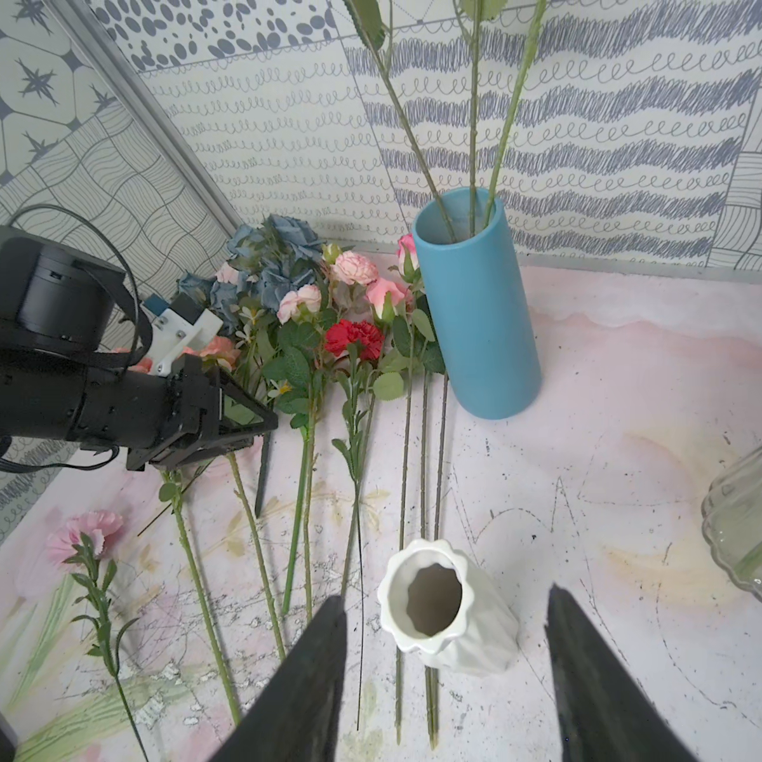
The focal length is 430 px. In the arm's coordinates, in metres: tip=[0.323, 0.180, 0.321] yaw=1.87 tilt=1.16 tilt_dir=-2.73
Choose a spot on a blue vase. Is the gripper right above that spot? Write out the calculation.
Blue vase: pixel (477, 317)
Where the gripper would land: (538, 706)
Error right in the image ≈ -0.007 m
Error up in the image ≈ 0.231 m
Image right, in the arm's axes = (cos(yaw), sin(yaw)) = (cos(1.87), sin(1.87)) = (-0.295, 0.956)
Image up, in the arm's axes = (-sin(yaw), cos(yaw)) = (-0.956, -0.295)
Move = error right · image right + error up · image up = -0.007 · (-0.295, 0.956) + 0.231 · (-0.956, -0.295) = (-0.219, -0.075) m
New position = tip + move = (0.323, 0.180) + (-0.219, -0.075) = (0.104, 0.105) m
Length of the move = √((-0.219)² + (-0.075)²) = 0.231 m
Lined up (within 0.02 m)? 0.231 ≥ 0.02, so no
